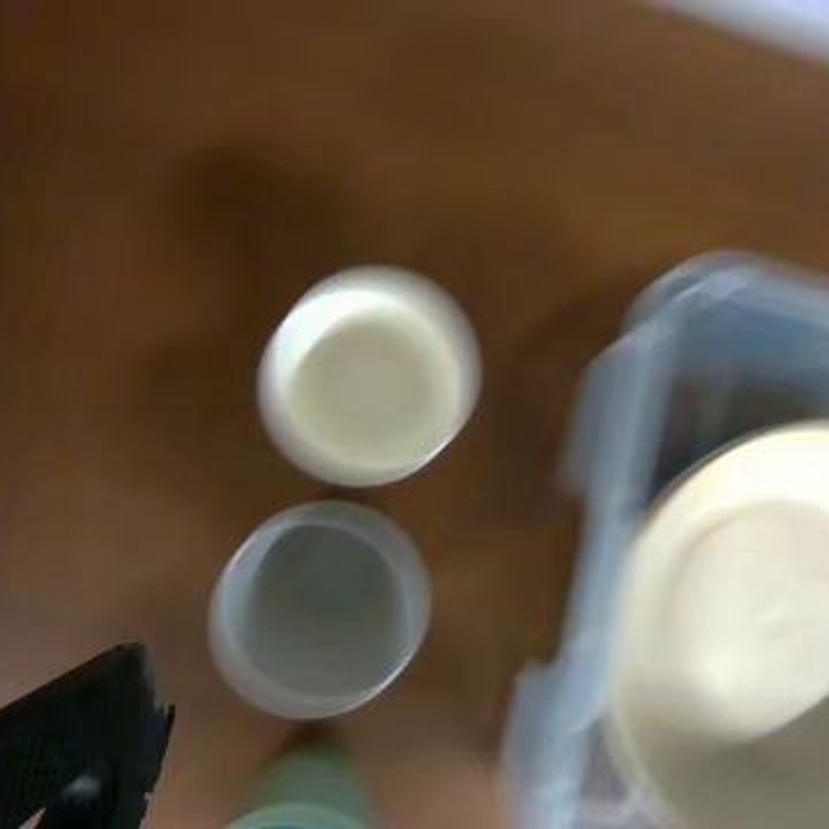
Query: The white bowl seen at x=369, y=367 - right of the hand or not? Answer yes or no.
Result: No
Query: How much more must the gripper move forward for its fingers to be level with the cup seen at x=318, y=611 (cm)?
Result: 21.4 centimetres
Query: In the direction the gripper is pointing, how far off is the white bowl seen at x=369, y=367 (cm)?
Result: 26.6 centimetres
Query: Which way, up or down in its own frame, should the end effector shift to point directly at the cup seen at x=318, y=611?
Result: Down
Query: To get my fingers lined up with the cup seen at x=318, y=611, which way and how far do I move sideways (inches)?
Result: 4.0 inches left
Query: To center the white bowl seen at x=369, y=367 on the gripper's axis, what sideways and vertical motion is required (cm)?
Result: 7.7 centimetres left, 6.6 centimetres down
